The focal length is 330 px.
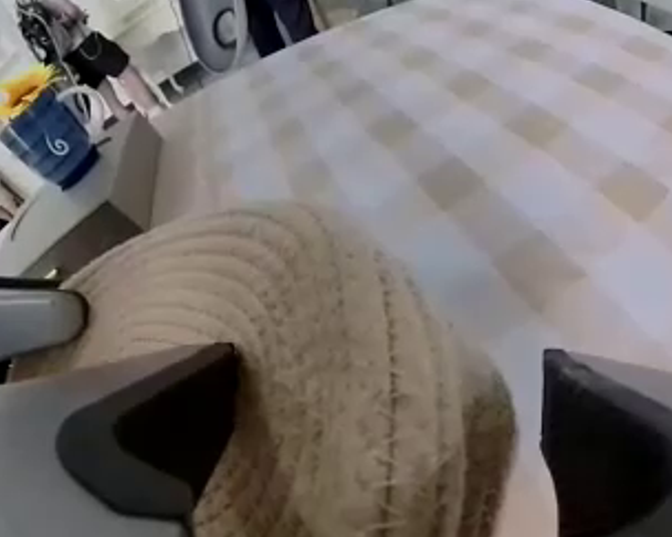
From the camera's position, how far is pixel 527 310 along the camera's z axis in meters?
0.135

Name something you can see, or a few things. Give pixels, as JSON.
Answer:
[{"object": "brim", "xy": [317, 372]}]

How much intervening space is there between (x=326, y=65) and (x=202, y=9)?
44.54 inches

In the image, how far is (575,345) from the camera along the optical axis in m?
0.120

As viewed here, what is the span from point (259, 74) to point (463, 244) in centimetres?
35.7

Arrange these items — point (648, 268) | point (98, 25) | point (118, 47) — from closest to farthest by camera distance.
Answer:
point (648, 268) → point (118, 47) → point (98, 25)

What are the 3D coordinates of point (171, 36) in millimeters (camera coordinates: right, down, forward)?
(-1533, -1936, 2379)

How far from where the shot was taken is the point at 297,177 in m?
0.242

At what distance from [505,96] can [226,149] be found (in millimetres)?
255

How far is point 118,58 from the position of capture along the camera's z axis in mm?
1743

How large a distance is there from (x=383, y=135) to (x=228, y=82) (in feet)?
0.980

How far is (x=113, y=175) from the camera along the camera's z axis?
269mm

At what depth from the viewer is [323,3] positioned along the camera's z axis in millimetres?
1384

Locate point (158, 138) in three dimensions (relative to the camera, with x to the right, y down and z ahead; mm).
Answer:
(-223, -150, 372)

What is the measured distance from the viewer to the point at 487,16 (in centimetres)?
25.6

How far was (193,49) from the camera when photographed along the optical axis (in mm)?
1131

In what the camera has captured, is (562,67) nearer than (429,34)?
Yes
